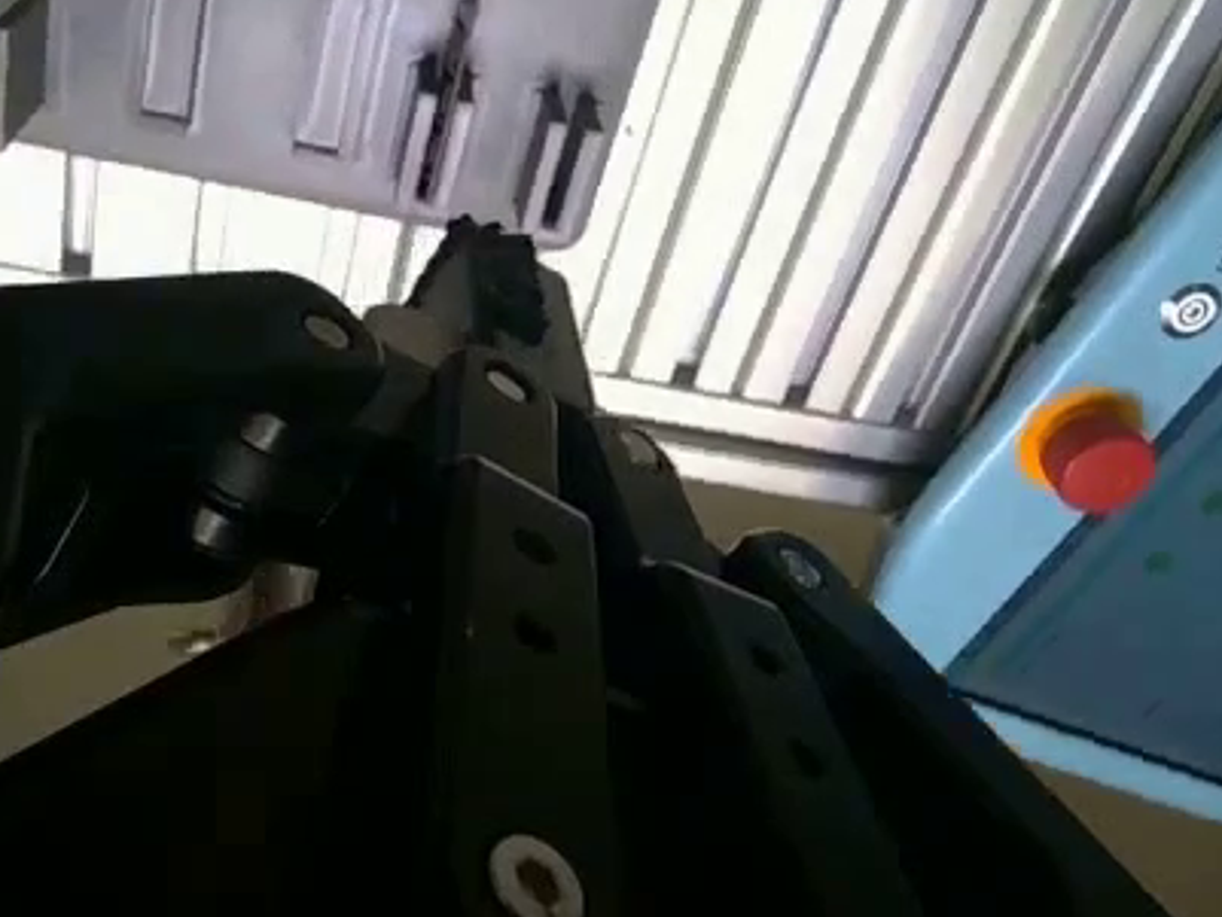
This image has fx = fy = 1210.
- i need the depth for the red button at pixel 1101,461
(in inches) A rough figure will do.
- About 14 in from the camera.
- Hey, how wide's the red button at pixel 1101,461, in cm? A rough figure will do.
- Around 3 cm, I'd say.
